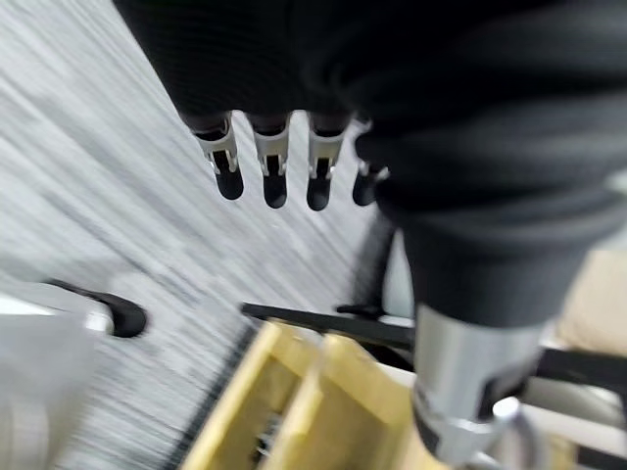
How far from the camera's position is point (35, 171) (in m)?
0.51

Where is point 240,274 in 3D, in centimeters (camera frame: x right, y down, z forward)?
(-19.3, 5.1, 72.4)

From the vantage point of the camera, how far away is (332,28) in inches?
1.91

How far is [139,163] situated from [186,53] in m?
0.65

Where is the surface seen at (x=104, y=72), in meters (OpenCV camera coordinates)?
(-0.409, -0.339, 0.574)

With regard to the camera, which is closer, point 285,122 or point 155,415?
point 285,122

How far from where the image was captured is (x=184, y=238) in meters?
0.65

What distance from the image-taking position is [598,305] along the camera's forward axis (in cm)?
79.2

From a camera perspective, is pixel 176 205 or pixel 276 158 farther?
pixel 176 205

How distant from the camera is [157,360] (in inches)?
23.89

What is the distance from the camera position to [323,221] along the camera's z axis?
0.89m

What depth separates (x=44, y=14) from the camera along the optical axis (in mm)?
519

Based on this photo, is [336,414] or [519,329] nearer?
[519,329]

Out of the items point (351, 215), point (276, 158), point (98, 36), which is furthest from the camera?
point (351, 215)

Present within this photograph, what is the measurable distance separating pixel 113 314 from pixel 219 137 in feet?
1.76

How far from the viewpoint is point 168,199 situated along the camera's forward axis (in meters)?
0.64

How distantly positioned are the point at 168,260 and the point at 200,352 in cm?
20.5

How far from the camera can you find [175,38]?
60 mm

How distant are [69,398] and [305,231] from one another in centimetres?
66.6

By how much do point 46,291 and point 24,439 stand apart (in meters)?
0.20

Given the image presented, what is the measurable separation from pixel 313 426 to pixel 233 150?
448 millimetres

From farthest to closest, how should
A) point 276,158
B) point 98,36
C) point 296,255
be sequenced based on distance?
1. point 296,255
2. point 98,36
3. point 276,158

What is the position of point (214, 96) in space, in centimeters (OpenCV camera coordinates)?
(-2.7, -4.0, 7.8)
